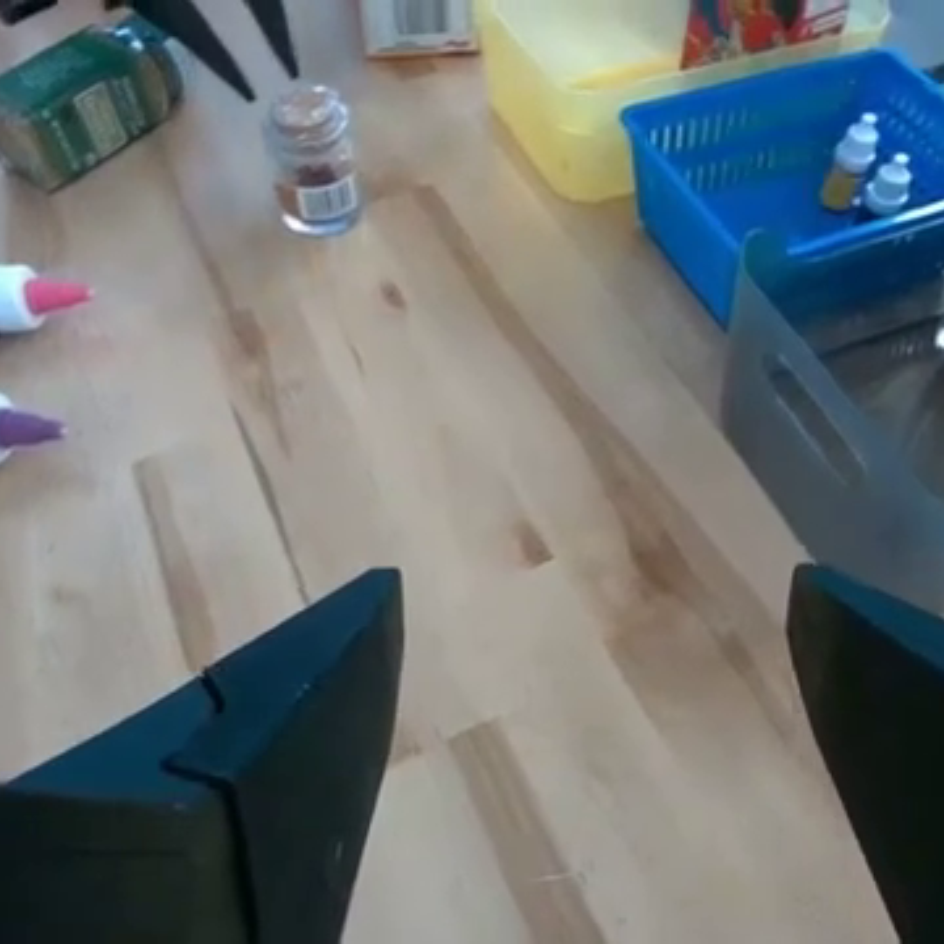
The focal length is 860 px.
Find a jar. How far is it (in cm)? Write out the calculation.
Position in the image: (310, 132)
Opposite edges: (303, 87), (320, 235)
Apparent size = sqrt((320 - 303)^2 + (235 - 87)^2) = 149 px
Physical size: about 6.6 cm
Depth = focal length * physical size / apparent size = 860 * 6.6 / 149 = 38.1 cm
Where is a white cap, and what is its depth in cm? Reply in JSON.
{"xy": [858, 148], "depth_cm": 39.9}
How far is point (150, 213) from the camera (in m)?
0.421
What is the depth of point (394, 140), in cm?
45.9
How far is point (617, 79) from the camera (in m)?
0.500
